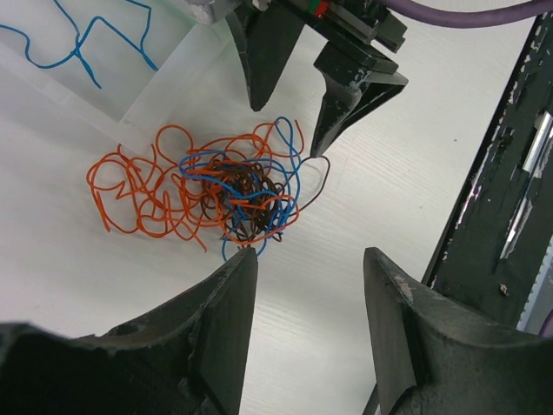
[INFO] the surface at x=549, y=206 z-depth: 0.375 m
[INFO] point-to-point distance the surface at x=286, y=218–the surface at x=201, y=302: 0.219 m
[INFO] the surface at x=286, y=218 depth from viewpoint: 0.311 m
[INFO] estimated depth of the surface at x=315, y=291: 0.337 m
[INFO] farthest of the surface at x=201, y=302 and the surface at x=392, y=32: the surface at x=392, y=32
